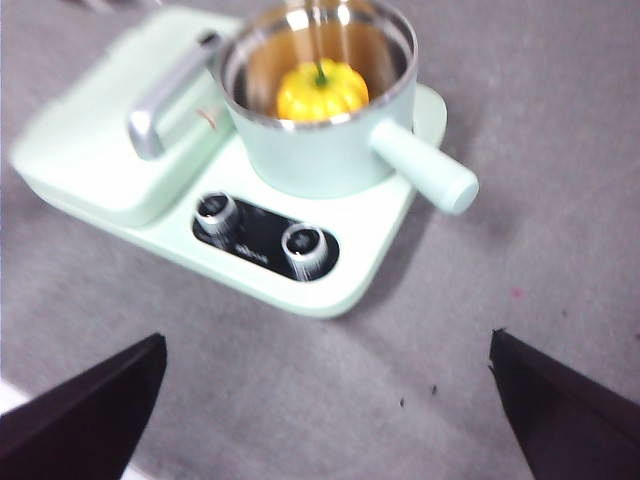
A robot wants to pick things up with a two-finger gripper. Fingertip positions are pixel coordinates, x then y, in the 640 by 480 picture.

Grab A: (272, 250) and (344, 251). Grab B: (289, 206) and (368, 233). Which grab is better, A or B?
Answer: A

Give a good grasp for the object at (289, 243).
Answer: [[273, 262], [341, 241]]

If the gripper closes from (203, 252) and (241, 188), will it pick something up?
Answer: No

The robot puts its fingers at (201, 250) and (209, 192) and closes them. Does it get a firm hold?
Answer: Yes

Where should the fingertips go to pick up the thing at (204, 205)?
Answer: [[201, 189], [239, 247]]

